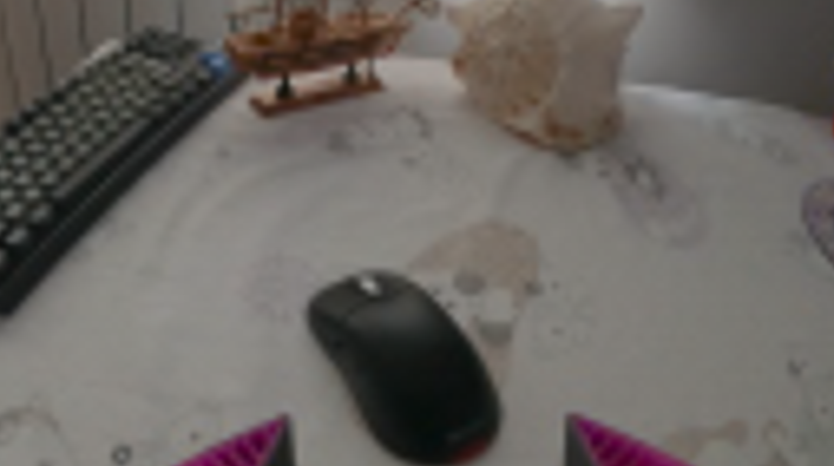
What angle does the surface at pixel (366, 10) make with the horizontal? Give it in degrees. 85°
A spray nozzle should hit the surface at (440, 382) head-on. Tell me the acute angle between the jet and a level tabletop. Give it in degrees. 65°
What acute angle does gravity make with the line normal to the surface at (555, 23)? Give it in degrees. 61°
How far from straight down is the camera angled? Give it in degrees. 51°
